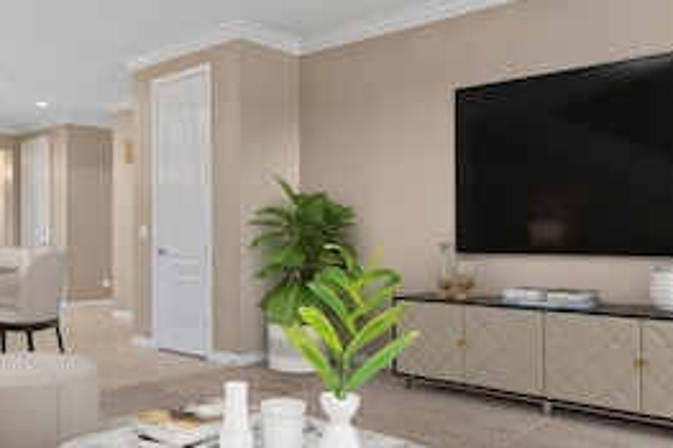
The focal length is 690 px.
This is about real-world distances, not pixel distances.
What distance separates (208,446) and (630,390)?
8.32 feet

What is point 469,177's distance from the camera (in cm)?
485

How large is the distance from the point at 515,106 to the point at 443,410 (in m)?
1.99

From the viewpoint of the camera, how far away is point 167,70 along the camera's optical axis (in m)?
5.89

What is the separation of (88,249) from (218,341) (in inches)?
174

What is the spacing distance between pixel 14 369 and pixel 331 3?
10.8 ft

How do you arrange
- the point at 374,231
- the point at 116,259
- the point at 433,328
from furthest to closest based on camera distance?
the point at 116,259
the point at 374,231
the point at 433,328

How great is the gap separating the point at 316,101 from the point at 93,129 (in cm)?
472

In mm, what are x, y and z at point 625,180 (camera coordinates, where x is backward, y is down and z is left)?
(-4225, -247, -1631)

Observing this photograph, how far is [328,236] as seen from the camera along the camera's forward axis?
526cm

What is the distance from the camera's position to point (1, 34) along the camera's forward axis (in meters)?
5.36

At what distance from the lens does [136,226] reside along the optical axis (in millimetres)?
6226

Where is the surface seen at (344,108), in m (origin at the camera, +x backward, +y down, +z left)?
(-5.58, -0.91, -0.02)

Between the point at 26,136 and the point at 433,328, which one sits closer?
the point at 433,328

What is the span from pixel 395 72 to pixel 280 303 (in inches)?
75.5

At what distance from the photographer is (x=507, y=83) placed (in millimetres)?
4679

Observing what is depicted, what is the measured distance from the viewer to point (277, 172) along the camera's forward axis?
565 cm

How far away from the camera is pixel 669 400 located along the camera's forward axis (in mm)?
3617

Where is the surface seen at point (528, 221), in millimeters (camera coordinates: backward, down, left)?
(-4589, -13, -1186)

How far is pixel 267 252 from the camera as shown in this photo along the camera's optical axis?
548 centimetres

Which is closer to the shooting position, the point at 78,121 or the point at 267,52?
the point at 267,52

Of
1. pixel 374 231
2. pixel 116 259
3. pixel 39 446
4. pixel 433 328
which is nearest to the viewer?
pixel 39 446
